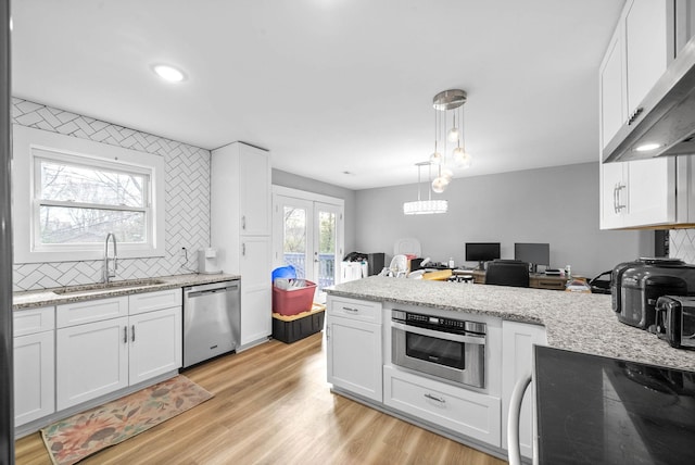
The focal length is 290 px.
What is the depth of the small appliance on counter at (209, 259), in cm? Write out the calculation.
Opposite edges: (209, 247), (209, 274)
Actual size ≈ 32.0 cm
Size in the image = 274 − 247 = 27 px
Distance = focal length × actual size / size in the image = 290 × 32.0 / 27 = 343.7 cm
